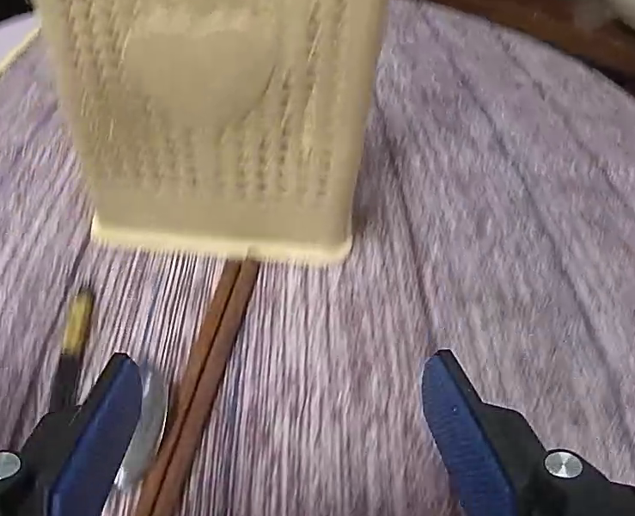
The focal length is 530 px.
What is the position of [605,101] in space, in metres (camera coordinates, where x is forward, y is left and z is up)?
(0.420, -0.268, 0.138)

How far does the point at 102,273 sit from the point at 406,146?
20.4cm

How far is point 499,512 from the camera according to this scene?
7.4 cm

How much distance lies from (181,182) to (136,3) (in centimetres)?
8.4

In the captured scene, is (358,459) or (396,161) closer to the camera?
(358,459)

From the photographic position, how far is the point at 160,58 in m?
0.18

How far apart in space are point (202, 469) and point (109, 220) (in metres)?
0.13

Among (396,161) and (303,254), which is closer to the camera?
(303,254)

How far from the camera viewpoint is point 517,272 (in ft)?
0.85

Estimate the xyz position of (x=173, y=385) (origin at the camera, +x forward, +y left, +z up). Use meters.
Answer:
(0.200, 0.057, -0.051)

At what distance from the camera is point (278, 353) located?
0.22 metres

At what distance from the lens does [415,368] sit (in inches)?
8.49

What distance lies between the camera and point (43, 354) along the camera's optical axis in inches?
8.00

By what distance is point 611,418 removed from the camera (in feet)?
0.65

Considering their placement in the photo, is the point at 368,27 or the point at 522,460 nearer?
the point at 522,460

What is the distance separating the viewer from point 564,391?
0.21m

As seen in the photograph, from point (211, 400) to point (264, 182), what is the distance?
94mm

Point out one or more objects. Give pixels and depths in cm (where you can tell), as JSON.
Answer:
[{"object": "yellow-and-black handle", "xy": [75, 327], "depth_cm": 20.9}, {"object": "metal spoon", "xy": [147, 426]}, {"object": "beige slotted utensil holder", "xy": [212, 72], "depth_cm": 18.4}]
